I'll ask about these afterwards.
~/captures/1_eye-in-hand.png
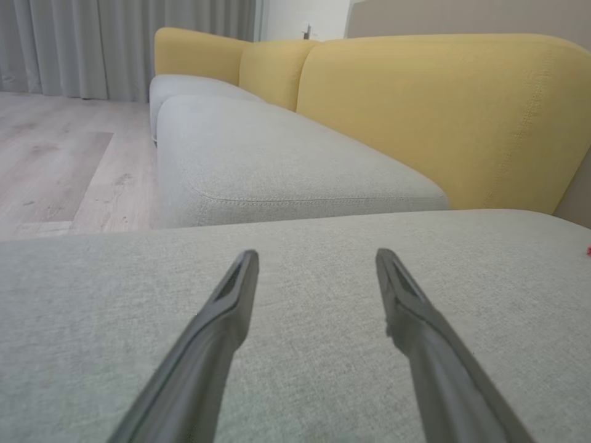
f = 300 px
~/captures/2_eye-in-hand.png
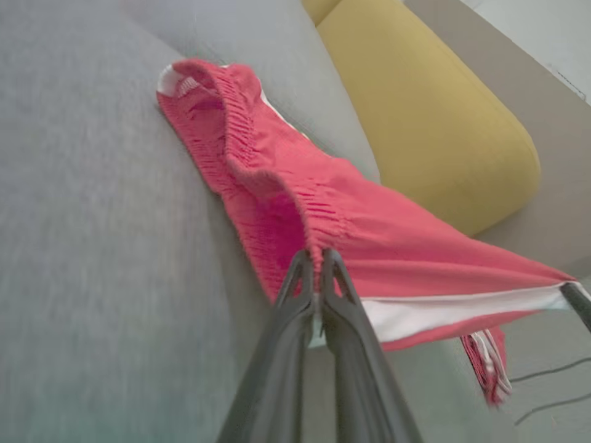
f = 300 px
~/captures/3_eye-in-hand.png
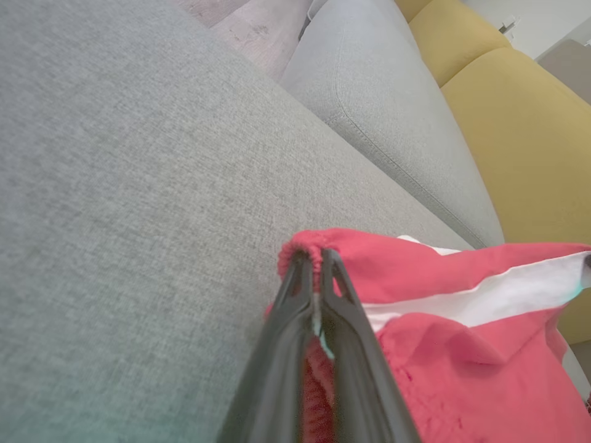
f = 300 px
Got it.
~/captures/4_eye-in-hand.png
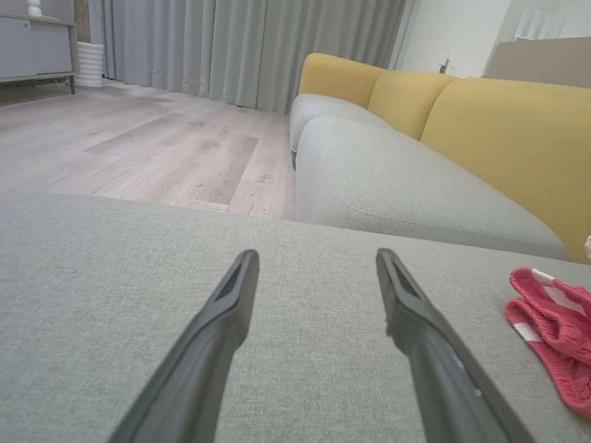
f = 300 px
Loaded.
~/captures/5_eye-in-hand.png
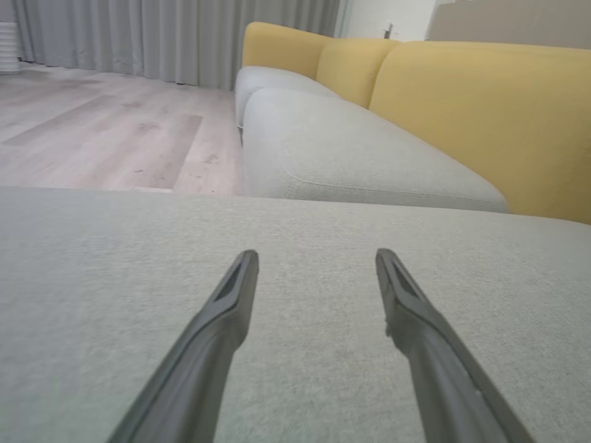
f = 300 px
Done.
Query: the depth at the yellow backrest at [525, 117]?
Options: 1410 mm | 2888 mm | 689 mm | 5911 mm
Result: 689 mm
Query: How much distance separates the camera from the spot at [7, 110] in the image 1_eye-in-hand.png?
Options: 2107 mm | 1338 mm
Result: 2107 mm
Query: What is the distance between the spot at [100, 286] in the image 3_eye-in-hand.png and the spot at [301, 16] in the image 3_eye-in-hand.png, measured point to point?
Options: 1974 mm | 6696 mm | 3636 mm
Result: 1974 mm
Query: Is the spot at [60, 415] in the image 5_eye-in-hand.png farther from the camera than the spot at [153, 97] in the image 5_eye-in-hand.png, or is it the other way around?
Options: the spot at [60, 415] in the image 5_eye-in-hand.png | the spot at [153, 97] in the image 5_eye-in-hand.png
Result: the spot at [153, 97] in the image 5_eye-in-hand.png
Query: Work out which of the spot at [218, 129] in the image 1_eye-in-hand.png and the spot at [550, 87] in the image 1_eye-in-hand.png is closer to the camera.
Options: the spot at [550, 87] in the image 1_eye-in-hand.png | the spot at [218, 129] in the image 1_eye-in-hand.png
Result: the spot at [550, 87] in the image 1_eye-in-hand.png
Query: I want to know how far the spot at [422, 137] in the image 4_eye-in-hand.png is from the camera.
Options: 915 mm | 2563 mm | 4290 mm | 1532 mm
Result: 1532 mm
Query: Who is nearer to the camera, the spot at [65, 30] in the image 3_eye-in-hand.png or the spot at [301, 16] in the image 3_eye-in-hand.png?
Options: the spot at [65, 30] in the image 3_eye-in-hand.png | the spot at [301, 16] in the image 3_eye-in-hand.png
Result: the spot at [65, 30] in the image 3_eye-in-hand.png
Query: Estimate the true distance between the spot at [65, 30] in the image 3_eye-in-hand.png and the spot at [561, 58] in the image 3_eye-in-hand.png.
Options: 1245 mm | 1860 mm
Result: 1860 mm
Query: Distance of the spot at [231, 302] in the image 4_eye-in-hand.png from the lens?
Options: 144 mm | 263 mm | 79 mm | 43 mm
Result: 79 mm
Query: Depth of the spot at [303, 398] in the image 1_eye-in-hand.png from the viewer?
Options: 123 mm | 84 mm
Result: 123 mm
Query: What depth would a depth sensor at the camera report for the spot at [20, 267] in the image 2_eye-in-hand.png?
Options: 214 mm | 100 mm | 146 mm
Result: 100 mm
